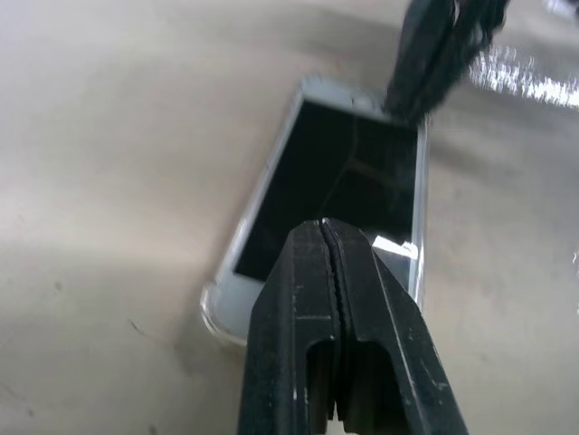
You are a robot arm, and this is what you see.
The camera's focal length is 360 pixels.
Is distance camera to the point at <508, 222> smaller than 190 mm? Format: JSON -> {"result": true}
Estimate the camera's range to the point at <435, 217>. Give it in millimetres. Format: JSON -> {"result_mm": 126}
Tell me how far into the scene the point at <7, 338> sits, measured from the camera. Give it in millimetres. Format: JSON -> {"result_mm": 92}
